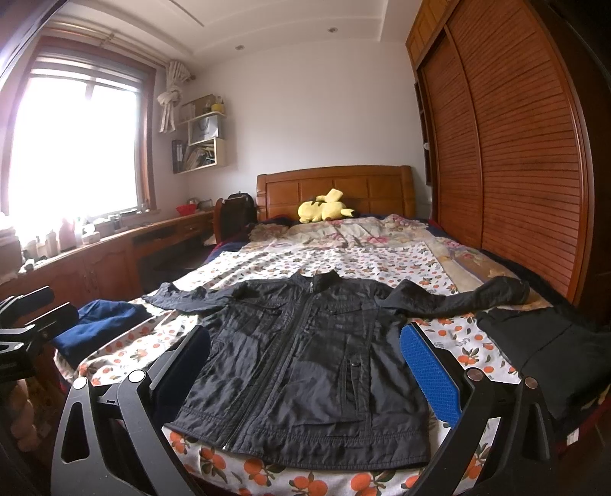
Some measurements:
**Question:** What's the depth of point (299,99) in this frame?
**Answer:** About 197 centimetres.

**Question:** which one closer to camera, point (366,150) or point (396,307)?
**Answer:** Point (396,307).

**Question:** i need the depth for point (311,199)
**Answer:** About 207 centimetres.

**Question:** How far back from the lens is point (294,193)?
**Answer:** About 216 centimetres.

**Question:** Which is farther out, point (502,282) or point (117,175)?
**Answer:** Point (117,175).

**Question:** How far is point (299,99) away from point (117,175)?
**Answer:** About 190 centimetres.

